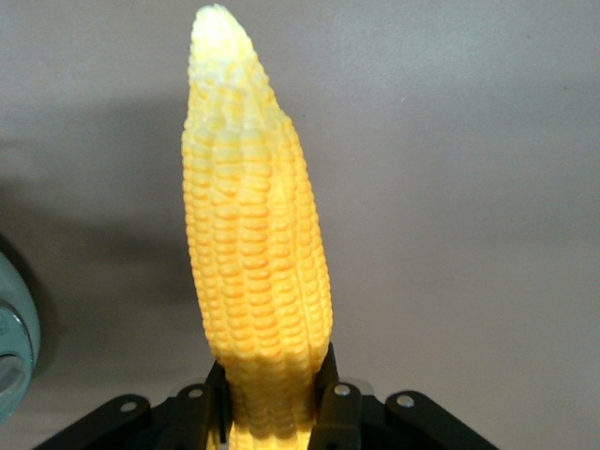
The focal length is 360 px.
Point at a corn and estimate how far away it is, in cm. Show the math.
Pixel: (261, 278)
Edge pixels: (188, 239), (316, 216)
Size in the image = √((316 − 188)² + (239 − 216)²) = 130 px
Physical size ≈ 4.2 cm
Distance from the camera = focal length × physical size / size in the image = 360 × 4.2 / 130 = 11.6 cm
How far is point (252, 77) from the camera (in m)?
0.11
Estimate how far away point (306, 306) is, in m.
0.12
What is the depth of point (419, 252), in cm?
33.6
